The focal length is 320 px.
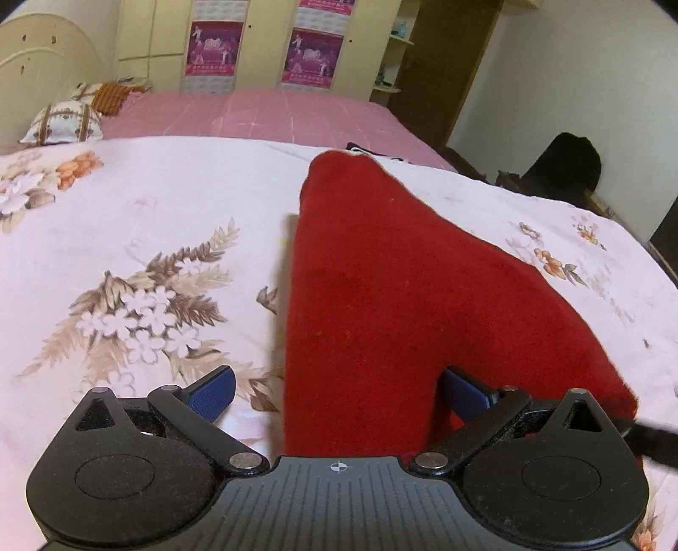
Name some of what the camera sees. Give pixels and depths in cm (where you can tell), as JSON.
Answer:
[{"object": "floral bedsheet", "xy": [148, 237], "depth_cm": 20.7}, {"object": "pink bed", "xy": [262, 114], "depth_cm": 111.2}, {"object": "cream headboard", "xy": [43, 59]}, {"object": "dark chair", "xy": [564, 165], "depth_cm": 165.0}, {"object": "small red knit garment", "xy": [381, 275], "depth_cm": 14.4}]

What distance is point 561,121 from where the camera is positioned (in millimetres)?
1725

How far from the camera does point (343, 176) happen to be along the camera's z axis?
7.53 inches

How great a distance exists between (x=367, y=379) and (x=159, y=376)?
0.108 meters

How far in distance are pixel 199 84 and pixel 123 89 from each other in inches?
29.85

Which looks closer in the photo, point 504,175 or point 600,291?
point 600,291

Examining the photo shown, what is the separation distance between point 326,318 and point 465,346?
65mm

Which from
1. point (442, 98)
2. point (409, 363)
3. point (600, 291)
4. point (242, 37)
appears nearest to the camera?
point (409, 363)

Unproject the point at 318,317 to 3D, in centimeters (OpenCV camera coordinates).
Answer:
(-0.9, 1.1, 13.2)

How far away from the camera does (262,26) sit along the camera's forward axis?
1571 millimetres

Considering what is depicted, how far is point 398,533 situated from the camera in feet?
0.134

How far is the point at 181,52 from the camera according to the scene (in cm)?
155.2

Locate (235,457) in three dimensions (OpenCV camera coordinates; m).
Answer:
(-0.024, 0.038, 0.063)

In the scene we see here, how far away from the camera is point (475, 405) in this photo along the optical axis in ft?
0.332

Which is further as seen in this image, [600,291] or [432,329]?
[600,291]

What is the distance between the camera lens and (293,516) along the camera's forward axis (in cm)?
4.5

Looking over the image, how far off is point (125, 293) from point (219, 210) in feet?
0.370

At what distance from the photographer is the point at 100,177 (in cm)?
24.2
